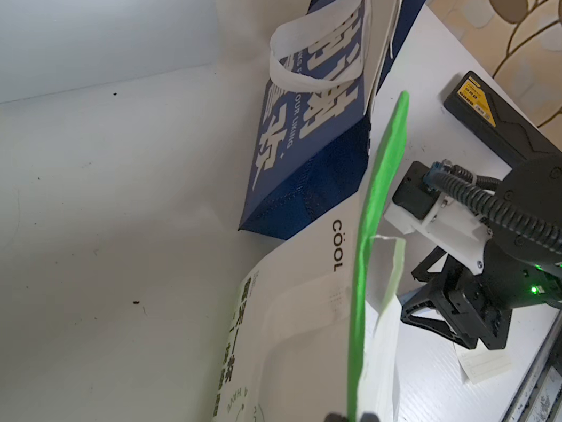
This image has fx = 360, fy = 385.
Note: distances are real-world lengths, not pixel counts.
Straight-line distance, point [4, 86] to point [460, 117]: 22 inches.
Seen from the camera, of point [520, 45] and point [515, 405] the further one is point [520, 45].
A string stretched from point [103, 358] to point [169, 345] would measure 2 inches.
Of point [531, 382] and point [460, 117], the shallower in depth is point [531, 382].
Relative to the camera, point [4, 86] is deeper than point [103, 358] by 3 inches.
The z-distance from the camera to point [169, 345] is 13 inches.
